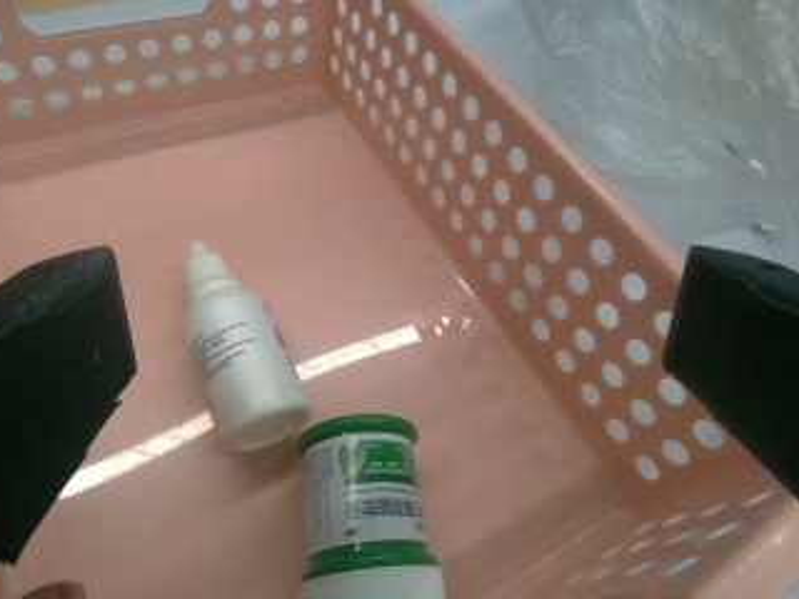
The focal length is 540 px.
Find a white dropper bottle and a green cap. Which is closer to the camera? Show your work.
White dropper bottle: at (235, 358), depth ≈ 17.6 cm
Green cap: at (363, 557), depth ≈ 14.1 cm
Comparison: 14.1 < 17.6
Answer: green cap
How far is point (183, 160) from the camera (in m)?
0.26
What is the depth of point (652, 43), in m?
0.38
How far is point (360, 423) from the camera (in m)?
0.16
